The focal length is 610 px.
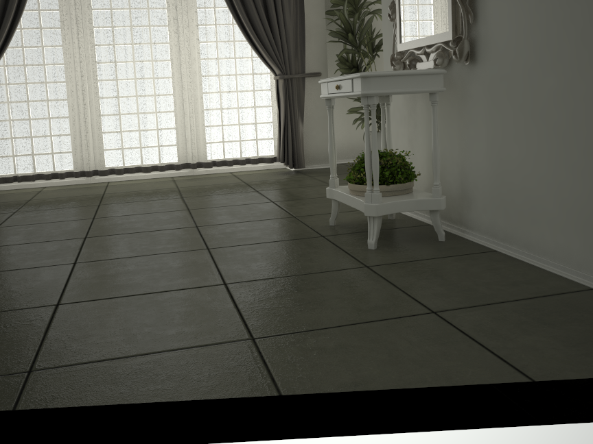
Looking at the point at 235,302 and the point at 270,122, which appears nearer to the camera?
the point at 235,302

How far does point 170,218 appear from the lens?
150 inches

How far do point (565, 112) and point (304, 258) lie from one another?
3.98 ft

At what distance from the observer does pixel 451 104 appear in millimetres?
2947

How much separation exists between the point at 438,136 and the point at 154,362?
5.64 ft

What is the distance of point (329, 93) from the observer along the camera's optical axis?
3.12 metres

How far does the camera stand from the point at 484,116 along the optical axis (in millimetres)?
2679

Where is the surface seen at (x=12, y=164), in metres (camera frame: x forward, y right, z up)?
(5.45, -2.57, 0.52)

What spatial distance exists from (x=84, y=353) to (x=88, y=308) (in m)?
0.42

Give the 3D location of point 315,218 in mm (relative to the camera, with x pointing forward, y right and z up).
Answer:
(3570, 111, 19)

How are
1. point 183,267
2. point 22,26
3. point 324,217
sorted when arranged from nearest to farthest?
1. point 183,267
2. point 324,217
3. point 22,26

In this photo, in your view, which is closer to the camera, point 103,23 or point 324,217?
point 324,217

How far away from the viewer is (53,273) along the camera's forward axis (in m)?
2.66

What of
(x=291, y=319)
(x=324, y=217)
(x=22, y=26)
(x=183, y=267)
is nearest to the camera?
(x=291, y=319)

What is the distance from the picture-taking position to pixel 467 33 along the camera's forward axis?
264cm

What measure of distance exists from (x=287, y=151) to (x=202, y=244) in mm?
2903

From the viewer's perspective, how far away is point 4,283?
2555 millimetres

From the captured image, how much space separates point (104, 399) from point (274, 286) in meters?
0.92

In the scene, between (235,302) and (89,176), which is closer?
(235,302)

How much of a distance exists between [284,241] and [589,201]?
1430 millimetres

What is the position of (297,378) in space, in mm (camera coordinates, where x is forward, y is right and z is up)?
(1560, 2, -390)

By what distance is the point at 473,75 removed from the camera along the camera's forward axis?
8.93 feet

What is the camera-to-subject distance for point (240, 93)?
5765 mm
